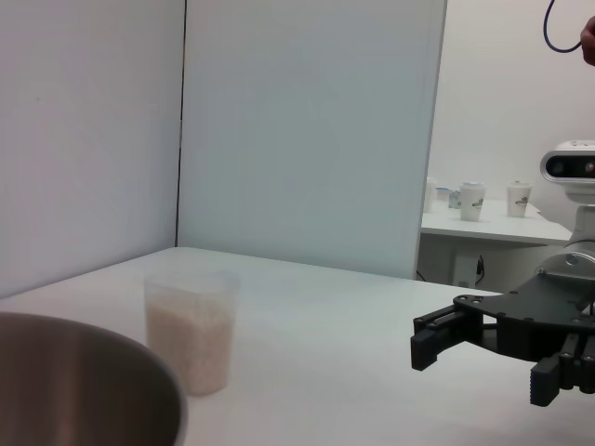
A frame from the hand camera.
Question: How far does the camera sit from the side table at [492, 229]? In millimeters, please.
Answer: About 1496mm.

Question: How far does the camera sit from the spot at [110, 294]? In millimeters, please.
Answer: About 634mm.

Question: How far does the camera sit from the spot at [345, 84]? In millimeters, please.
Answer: About 801mm.

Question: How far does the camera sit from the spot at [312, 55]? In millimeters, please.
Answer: About 812mm.

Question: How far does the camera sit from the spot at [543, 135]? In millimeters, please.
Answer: About 1907mm.

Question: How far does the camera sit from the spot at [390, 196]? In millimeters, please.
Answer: About 798mm.

